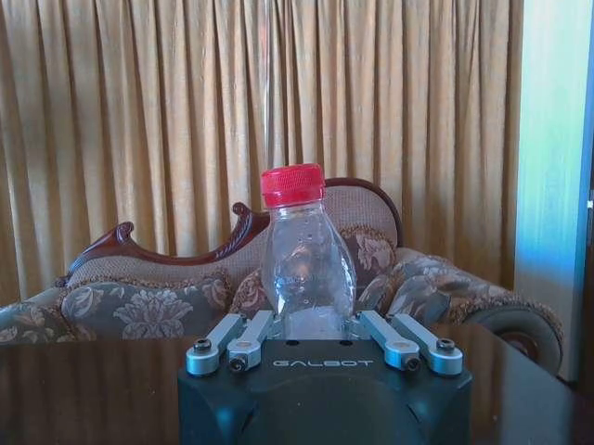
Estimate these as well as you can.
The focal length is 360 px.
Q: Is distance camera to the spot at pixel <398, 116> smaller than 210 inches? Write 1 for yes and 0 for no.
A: 1
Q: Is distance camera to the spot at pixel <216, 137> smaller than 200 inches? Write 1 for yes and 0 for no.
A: 1
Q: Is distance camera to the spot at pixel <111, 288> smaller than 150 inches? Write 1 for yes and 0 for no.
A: 1
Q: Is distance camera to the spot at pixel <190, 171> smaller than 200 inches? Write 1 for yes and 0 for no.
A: 1
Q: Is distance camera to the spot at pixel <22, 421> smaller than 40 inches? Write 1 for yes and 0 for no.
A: 1
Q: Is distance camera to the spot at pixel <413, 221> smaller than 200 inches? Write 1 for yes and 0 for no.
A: 1
